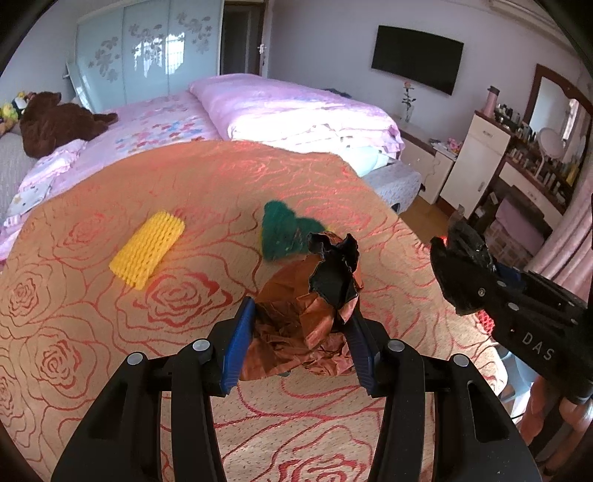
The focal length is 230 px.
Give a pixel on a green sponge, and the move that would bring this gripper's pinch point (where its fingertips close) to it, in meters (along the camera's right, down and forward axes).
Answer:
(285, 232), offset (-0.008, -0.047, 0.058)

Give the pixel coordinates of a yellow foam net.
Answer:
(148, 254)

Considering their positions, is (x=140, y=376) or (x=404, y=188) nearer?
(x=140, y=376)

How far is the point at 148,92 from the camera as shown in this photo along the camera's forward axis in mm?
2179

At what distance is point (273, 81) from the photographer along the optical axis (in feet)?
4.198

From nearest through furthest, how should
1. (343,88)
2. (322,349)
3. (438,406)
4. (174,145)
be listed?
(438,406) → (322,349) → (174,145) → (343,88)

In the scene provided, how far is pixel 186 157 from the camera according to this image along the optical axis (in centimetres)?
33.9

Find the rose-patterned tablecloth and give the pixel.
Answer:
(93, 334)

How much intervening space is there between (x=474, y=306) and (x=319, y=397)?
0.387 ft

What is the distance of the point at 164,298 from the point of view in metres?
0.159

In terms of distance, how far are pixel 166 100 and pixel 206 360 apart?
205.1 centimetres

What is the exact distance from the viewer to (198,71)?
2371 millimetres

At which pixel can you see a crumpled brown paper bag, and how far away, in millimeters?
[297,323], 96 millimeters

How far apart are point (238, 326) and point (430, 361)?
77 mm

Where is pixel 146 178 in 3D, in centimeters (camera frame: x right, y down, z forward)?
(-22.2, -10.2, 27.5)

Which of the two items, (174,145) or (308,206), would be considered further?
(174,145)

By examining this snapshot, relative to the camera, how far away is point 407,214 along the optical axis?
1.308 meters

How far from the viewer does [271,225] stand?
185mm

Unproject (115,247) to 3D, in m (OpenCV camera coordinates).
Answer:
(-0.187, 0.000, 0.183)

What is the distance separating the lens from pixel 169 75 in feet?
7.175

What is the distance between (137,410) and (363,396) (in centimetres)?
13.9
